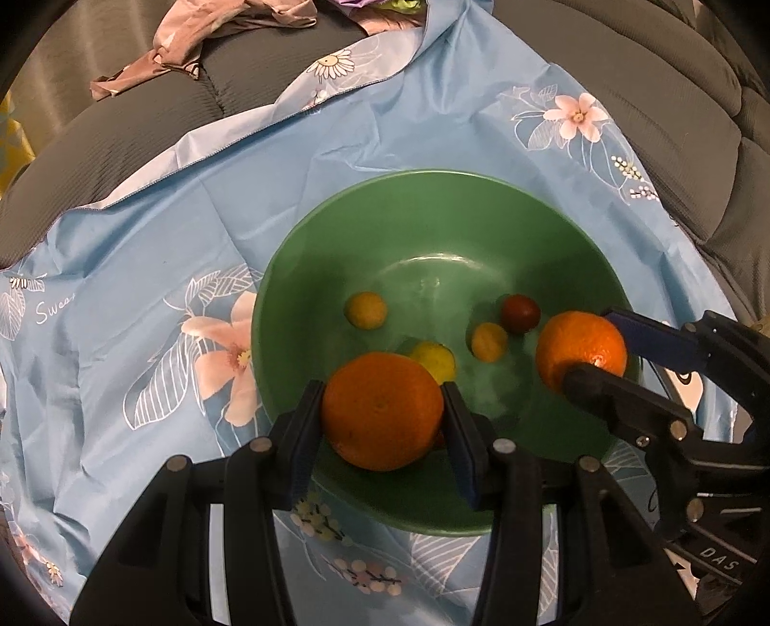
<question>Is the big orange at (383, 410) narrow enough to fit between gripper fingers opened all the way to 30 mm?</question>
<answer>no</answer>
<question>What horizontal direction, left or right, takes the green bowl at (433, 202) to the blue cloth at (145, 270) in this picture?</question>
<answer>left</answer>
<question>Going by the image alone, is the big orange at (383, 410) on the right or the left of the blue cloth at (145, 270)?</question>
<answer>right</answer>
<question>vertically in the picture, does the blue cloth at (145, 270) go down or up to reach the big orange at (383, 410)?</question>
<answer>down</answer>
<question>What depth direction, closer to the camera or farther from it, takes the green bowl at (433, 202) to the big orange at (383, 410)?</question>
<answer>closer</answer>
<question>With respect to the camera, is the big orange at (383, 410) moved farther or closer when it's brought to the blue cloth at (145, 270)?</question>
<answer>farther</answer>
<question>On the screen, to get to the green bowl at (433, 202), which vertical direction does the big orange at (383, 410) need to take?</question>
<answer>up</answer>
